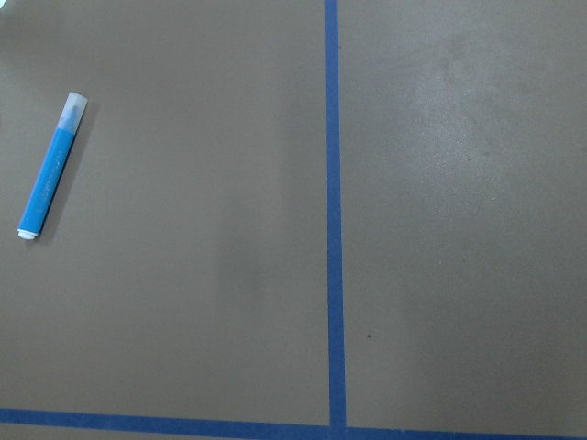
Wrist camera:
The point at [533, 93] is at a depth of 11 in.
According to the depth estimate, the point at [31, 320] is 13 in from the camera.
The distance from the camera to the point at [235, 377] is 11 in.
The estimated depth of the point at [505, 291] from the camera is 10 in.
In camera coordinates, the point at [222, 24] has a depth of 15 in.
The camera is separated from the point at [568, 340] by 9 in.
